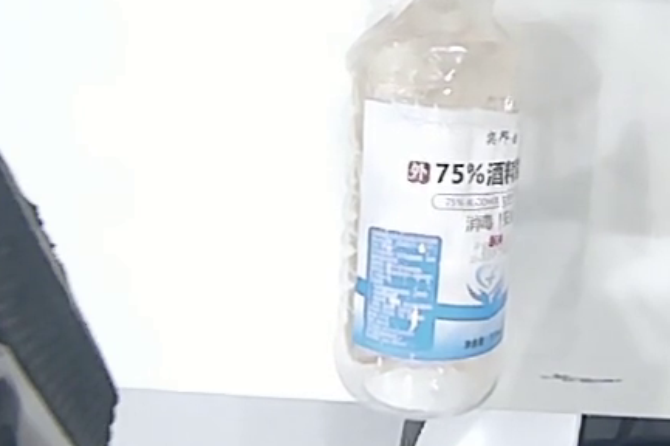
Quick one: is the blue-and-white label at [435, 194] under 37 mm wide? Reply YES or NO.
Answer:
NO
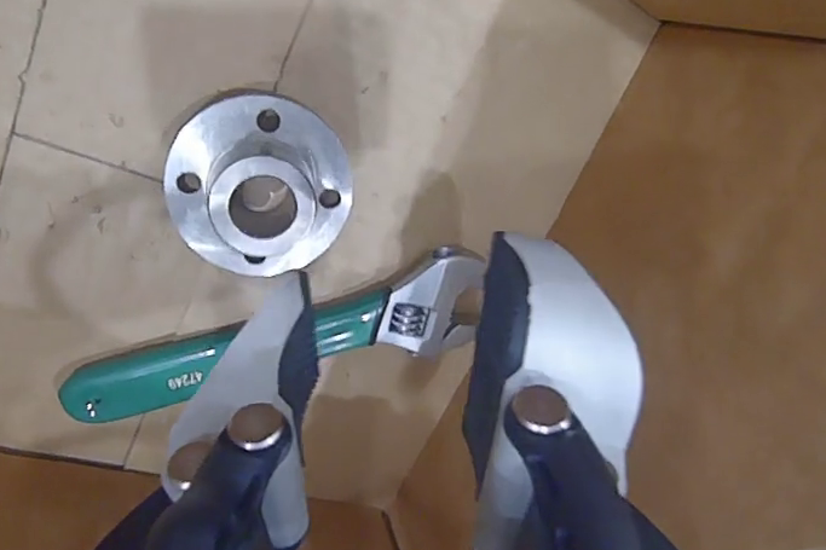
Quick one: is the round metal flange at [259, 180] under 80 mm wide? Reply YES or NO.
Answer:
YES
